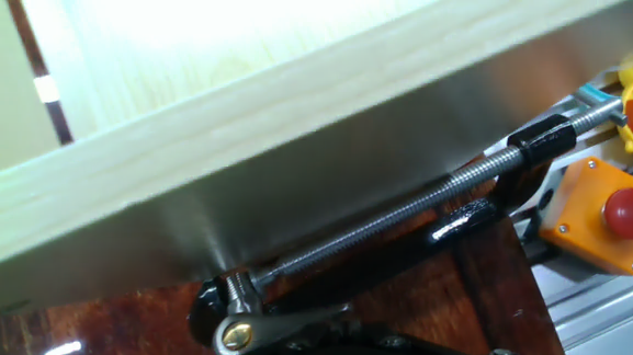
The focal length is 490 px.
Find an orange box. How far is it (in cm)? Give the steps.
Location: (576, 228)
Edges: (585, 260), (627, 174)
Size in pixels = √((627 − 585)² + (260 − 174)²) = 96 px
Actual size ≈ 7.6 cm
Distance = focal length × actual size ÷ size in pixels = 490 × 7.6 ÷ 96 = 38.8 cm
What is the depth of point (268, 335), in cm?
24.8
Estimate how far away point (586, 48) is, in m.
0.116
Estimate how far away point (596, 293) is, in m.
0.451
